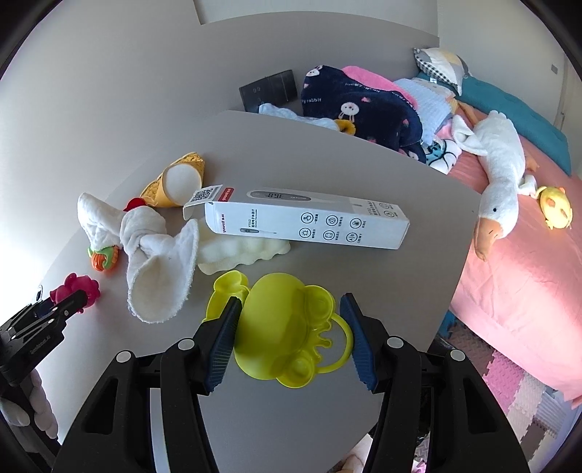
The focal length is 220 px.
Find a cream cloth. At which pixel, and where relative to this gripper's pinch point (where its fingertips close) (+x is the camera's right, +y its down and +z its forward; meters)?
(236, 251), offset (-0.040, -0.031, 0.029)

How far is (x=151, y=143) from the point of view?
0.338 metres

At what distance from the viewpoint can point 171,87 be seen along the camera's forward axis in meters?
0.300

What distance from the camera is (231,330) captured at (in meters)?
0.092

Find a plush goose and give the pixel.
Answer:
(502, 175)

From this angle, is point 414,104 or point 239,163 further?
point 414,104

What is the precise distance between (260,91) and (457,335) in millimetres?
1113

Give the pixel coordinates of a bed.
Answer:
(527,273)

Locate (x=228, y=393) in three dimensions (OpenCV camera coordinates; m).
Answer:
(-0.043, 0.104, 0.126)

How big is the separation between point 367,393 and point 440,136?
812 millimetres

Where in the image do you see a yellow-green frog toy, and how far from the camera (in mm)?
(284, 335), 91 mm

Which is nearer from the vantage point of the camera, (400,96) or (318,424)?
(318,424)

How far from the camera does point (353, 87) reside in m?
0.405

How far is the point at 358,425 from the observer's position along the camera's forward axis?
103 millimetres

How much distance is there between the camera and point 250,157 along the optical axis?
0.906ft

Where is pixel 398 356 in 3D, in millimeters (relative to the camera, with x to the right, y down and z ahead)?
(38, 39, 65)

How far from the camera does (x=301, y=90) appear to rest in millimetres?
521

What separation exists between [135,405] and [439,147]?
0.797 metres

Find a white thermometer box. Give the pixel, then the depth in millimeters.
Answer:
(306, 222), 150 millimeters

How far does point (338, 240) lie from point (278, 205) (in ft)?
0.161

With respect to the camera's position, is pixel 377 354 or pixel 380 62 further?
pixel 380 62

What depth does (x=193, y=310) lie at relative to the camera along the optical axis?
16.6 centimetres
